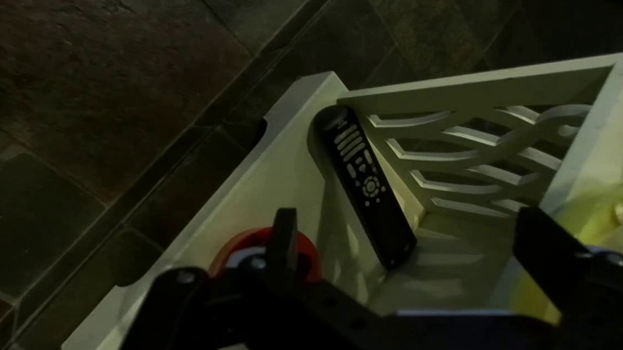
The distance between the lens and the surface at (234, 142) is 51 cm.
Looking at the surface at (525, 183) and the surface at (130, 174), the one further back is the surface at (130, 174).
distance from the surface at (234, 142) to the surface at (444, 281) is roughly 31 cm
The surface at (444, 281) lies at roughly 49 cm from the camera.
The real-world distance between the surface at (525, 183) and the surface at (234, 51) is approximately 44 cm.
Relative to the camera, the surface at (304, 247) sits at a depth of 43 cm.
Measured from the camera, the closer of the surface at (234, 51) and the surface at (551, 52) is the surface at (234, 51).
